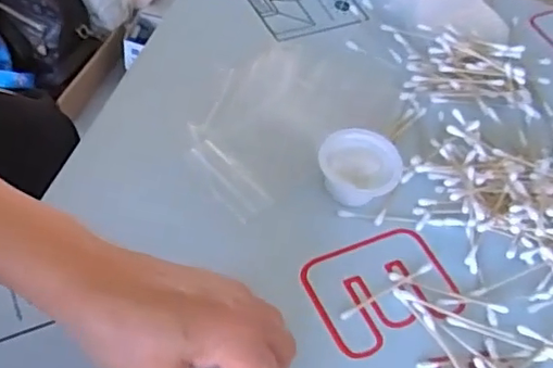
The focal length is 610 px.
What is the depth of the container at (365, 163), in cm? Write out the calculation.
Endpoints: (319, 166), (403, 166)
True size ≈ 5.8 cm
Size in pixels = 403 − 319 = 84 px
Depth = focal length × true size / size in pixels = 610 × 5.8 / 84 = 42.1 cm
